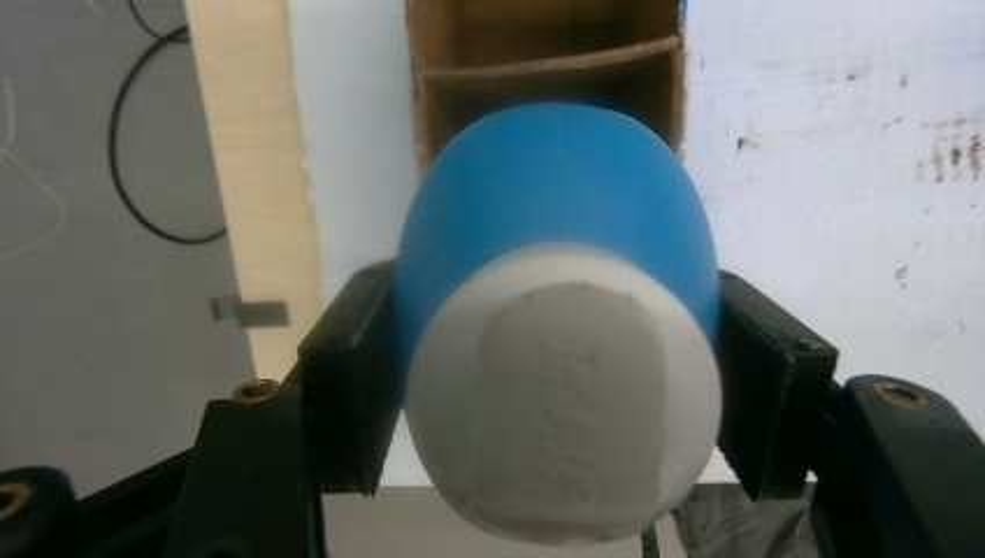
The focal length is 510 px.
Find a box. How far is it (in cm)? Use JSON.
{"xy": [505, 52], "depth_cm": 33.0}
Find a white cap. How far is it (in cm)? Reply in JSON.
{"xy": [565, 394], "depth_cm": 6.7}
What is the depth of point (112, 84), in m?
0.998
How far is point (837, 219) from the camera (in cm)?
33.8
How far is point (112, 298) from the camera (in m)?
1.103
